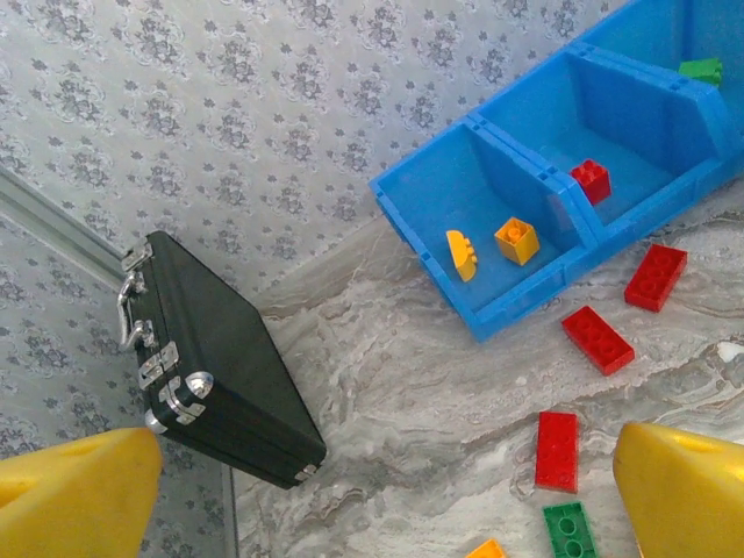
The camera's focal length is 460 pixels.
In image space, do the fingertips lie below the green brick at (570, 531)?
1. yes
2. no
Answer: 2. no
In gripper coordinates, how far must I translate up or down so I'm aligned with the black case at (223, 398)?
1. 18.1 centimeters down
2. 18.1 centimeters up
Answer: 1. 18.1 centimeters down
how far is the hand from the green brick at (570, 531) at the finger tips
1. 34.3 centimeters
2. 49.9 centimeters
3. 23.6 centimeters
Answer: 1. 34.3 centimeters
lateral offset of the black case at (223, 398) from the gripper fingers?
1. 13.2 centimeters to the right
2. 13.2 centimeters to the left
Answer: 2. 13.2 centimeters to the left
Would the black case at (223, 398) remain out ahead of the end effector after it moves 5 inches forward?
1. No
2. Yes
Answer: 2. Yes
